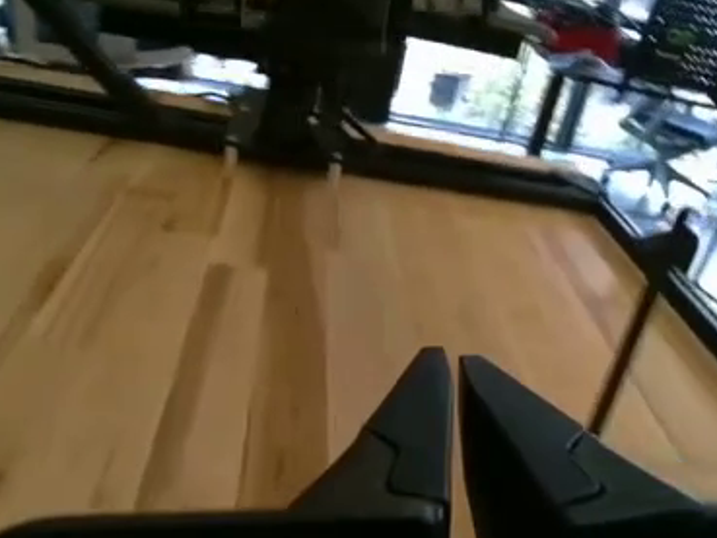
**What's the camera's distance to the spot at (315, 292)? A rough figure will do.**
Close to 19 in.

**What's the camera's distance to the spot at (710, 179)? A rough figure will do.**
Close to 135 in.

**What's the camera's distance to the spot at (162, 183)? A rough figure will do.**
Close to 23 in.

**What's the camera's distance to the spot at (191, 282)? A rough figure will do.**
Close to 18 in.

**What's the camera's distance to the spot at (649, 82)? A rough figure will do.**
Close to 89 in.

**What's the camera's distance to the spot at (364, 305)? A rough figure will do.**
Close to 19 in.

